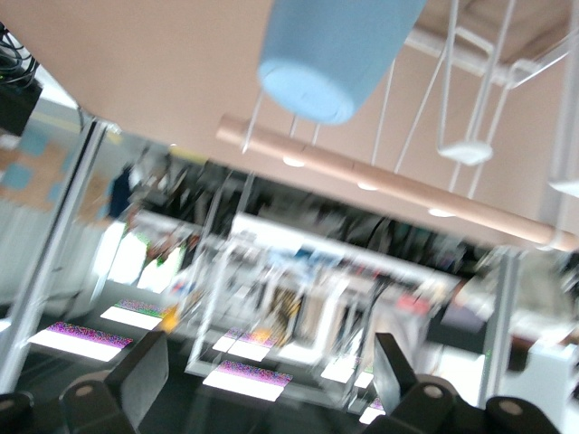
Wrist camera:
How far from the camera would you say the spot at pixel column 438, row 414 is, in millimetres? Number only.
95

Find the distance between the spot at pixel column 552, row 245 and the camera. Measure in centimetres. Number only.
23.4

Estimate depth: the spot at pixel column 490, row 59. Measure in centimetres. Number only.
23.2

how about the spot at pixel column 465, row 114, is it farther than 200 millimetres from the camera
yep

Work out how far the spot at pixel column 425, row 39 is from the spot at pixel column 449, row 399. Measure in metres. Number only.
0.316

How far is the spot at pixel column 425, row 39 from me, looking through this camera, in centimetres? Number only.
31.7

